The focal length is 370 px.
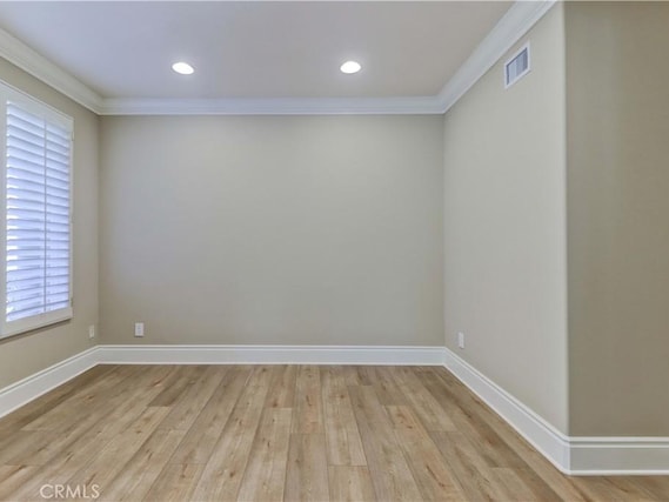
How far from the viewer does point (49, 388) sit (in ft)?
10.0

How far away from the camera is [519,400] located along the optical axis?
8.00 ft

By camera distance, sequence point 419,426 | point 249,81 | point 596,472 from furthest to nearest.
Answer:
point 249,81 > point 419,426 > point 596,472

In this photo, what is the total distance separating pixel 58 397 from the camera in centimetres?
291

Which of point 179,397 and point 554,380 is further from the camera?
point 179,397

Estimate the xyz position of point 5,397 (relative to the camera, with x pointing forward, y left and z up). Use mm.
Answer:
(2616, 2355, -1051)

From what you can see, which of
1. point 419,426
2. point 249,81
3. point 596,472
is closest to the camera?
point 596,472

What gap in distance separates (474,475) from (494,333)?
3.64ft

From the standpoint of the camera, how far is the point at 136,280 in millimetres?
3765

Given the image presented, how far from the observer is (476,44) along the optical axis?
2727 millimetres

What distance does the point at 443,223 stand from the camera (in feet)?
12.5

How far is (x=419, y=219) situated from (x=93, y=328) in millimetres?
3473

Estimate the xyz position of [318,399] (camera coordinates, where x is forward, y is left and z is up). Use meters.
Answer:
(2.91, 0.13, -1.17)

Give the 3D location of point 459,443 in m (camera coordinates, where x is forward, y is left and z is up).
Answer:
(2.26, -0.76, -1.17)

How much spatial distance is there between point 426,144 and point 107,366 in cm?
392

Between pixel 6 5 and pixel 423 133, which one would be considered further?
pixel 423 133

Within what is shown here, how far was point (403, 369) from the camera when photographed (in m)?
3.65

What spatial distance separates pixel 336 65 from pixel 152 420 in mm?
2980

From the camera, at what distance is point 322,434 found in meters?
2.35

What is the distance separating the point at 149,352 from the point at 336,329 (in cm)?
192

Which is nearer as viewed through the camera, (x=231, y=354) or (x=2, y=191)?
(x=2, y=191)

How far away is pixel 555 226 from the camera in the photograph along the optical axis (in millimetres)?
2077

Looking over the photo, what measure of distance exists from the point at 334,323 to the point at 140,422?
6.25 ft
